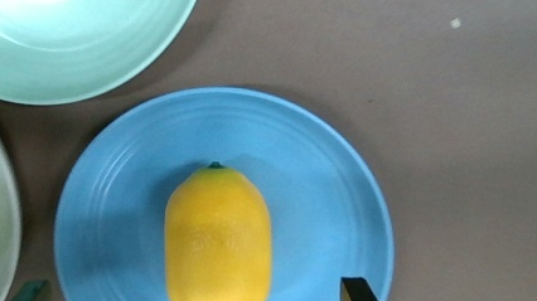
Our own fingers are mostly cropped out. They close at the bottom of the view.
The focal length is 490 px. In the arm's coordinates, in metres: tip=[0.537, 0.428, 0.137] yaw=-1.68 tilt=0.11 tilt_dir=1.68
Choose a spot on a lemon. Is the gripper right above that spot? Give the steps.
Lemon: at (218, 258)
Spot straight below the gripper: (222, 207)
Error right in the picture ~ -0.001 m
Error up in the picture ~ -0.023 m
Picture right, in the arm's axes = (cos(yaw), sin(yaw)) = (cos(-1.68), sin(-1.68)) = (-0.109, -0.994)
Picture up, in the arm's axes = (-sin(yaw), cos(yaw)) = (0.994, -0.109)
Move = error right * picture right + error up * picture up = -0.001 * (-0.109, -0.994) + (-0.023) * (0.994, -0.109) = (-0.023, 0.004) m
Goal = tip + move = (0.537, 0.428) + (-0.023, 0.004) = (0.514, 0.432) m
Distance to move = sqrt((-0.023)**2 + 0.004**2) = 0.023 m
Lined up (within 0.02 m)? 0.023 >= 0.02, so no
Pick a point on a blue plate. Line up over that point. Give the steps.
Blue plate: at (330, 221)
Spot straight below the gripper: (222, 207)
Error right in the picture ~ 0.059 m
Error up in the picture ~ -0.022 m
Picture right, in the arm's axes = (cos(yaw), sin(yaw)) = (cos(-1.68), sin(-1.68)) = (-0.109, -0.994)
Picture up, in the arm's axes = (-sin(yaw), cos(yaw)) = (0.994, -0.109)
Move = error right * picture right + error up * picture up = 0.059 * (-0.109, -0.994) + (-0.022) * (0.994, -0.109) = (-0.028, -0.056) m
Goal = tip + move = (0.537, 0.428) + (-0.028, -0.056) = (0.509, 0.372) m
Distance to move = sqrt((-0.028)**2 + (-0.056)**2) = 0.063 m
Lined up to begin with (within 0.02 m)? 0.063 >= 0.02, so no
